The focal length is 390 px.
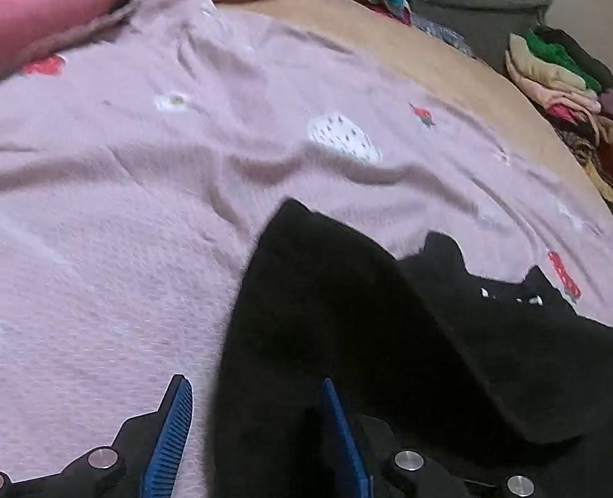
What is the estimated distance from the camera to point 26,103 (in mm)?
219

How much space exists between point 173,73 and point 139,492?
0.364 metres

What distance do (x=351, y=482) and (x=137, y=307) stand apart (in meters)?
0.123

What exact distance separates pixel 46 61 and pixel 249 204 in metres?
0.279

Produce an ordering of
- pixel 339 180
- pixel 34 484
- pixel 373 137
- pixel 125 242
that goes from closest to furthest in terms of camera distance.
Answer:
pixel 34 484
pixel 125 242
pixel 339 180
pixel 373 137

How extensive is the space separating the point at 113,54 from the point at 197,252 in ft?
0.954

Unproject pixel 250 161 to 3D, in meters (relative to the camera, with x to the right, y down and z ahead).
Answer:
(-0.031, -0.051, 0.216)

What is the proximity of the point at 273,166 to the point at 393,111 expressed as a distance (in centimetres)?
23.8

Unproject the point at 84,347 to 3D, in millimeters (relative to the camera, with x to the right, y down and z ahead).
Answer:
(-91, 39, 135)

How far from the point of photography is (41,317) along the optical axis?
13.6 centimetres

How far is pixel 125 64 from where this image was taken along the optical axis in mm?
319

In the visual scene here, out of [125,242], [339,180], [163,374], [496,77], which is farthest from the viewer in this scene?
[496,77]

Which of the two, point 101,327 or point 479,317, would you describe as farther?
point 479,317

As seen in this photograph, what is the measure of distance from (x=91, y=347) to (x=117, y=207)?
0.078 metres

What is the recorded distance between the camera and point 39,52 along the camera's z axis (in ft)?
0.888

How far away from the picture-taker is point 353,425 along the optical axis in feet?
0.285

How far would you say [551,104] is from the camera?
1.353m

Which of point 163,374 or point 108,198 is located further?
point 108,198

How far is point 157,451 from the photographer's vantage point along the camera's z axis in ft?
0.235

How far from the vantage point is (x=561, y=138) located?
1.377 m

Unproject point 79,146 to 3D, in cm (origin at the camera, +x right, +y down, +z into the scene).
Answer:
(-12.9, -6.4, 19.2)

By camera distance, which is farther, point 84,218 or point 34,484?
point 84,218

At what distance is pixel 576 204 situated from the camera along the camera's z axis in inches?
22.79
